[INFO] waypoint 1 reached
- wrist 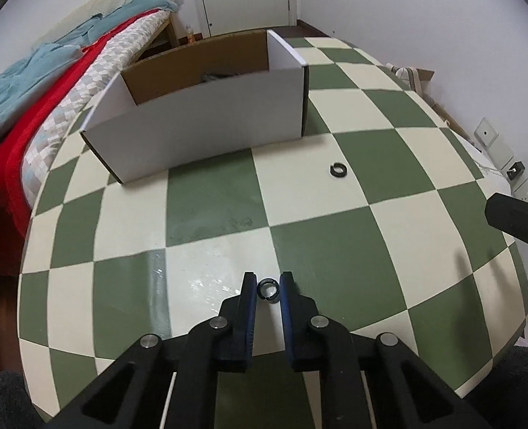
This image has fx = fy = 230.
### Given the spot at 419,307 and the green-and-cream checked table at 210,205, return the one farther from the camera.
the green-and-cream checked table at 210,205

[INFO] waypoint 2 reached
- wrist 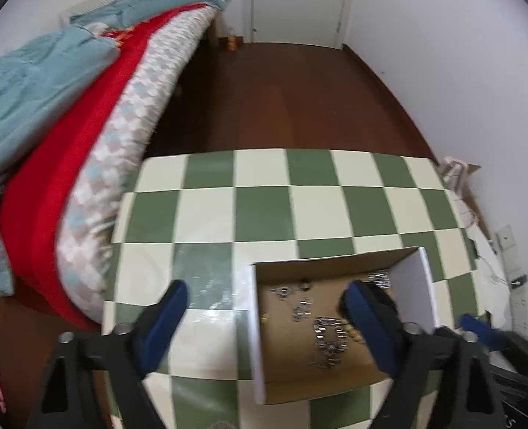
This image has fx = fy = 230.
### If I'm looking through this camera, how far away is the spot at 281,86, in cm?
122.0 cm

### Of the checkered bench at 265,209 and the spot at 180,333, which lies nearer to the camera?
the spot at 180,333

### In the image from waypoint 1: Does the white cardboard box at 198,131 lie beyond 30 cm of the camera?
no

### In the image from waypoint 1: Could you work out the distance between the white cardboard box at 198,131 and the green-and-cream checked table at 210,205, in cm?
5.9 cm

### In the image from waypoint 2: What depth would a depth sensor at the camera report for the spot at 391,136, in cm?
106.4 cm

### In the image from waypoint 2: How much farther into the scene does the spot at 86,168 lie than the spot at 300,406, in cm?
11.5 cm

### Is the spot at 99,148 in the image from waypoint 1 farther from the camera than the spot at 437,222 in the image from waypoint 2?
no

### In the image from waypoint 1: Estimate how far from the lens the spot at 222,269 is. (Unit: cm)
14.1 cm

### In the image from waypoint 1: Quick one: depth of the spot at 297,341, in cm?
7.0 cm

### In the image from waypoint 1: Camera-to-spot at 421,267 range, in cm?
12.8 cm

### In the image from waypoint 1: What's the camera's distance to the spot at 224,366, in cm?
6.2 cm

